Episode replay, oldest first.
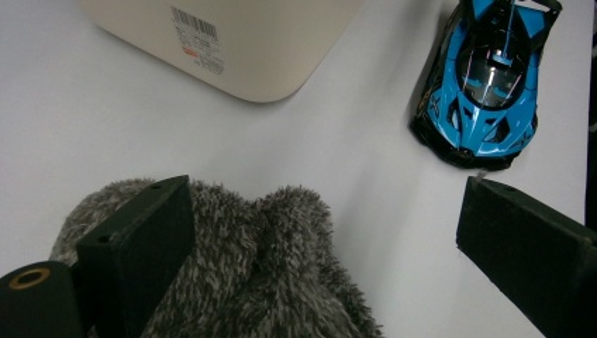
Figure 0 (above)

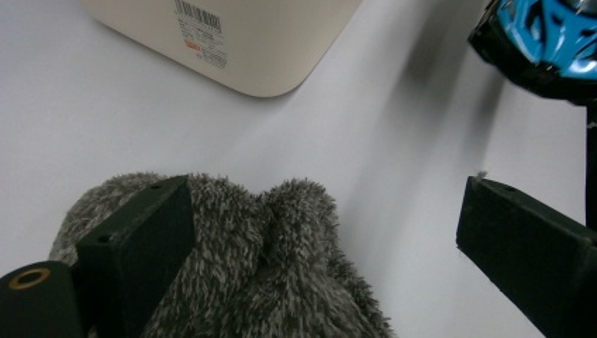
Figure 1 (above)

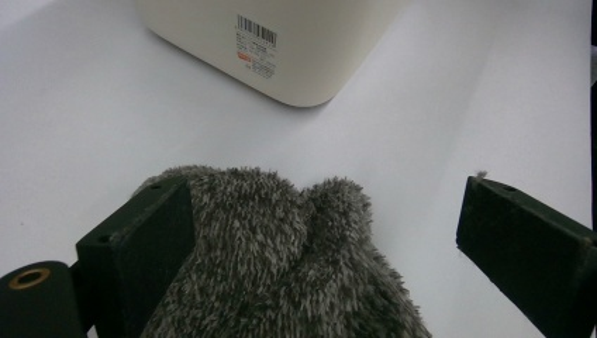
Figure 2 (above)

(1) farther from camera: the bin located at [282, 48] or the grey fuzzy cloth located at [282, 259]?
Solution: the bin
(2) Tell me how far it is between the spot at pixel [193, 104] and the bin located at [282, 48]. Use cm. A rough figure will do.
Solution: 8 cm
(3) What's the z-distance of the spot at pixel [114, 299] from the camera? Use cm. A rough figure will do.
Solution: 6 cm
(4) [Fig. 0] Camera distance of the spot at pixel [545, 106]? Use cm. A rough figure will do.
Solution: 22 cm
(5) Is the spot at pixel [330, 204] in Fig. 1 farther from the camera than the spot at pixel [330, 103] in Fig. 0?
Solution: no
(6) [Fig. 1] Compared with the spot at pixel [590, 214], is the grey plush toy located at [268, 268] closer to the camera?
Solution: yes
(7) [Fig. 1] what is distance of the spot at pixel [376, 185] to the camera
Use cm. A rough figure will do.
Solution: 18 cm
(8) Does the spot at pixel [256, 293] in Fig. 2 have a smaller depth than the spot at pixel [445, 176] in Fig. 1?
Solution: yes
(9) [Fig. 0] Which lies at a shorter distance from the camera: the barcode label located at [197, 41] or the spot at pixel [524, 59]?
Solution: the barcode label located at [197, 41]
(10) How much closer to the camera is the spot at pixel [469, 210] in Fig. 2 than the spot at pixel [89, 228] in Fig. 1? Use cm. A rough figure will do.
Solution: 2 cm
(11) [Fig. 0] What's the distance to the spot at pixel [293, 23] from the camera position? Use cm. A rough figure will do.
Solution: 14 cm
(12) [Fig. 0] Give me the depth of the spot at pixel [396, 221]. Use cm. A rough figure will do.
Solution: 18 cm
